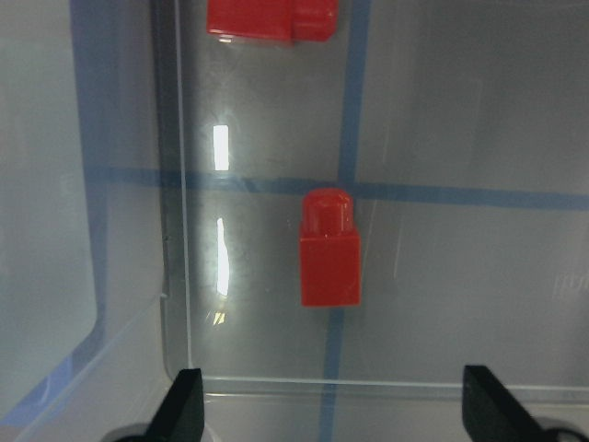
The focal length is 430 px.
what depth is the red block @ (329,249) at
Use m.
0.222 metres
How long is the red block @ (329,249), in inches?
2.5 inches
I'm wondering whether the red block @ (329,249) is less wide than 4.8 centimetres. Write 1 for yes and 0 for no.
1
